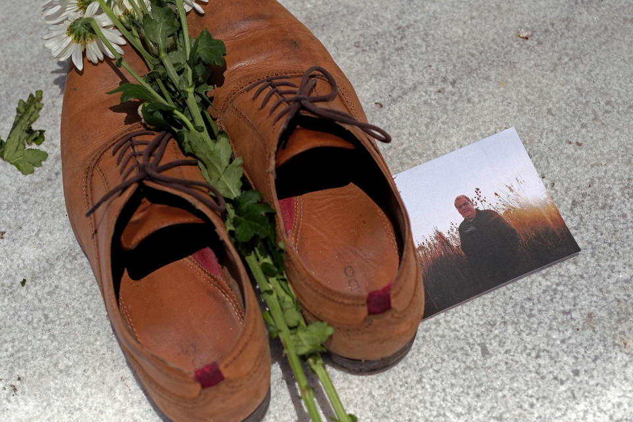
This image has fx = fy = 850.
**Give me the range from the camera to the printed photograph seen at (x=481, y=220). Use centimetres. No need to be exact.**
Close to 52 centimetres.

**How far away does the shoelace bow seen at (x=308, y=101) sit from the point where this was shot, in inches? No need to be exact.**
18 inches, roughly.

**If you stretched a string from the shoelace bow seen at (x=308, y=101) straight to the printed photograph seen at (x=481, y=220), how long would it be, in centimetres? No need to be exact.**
Close to 14 centimetres.

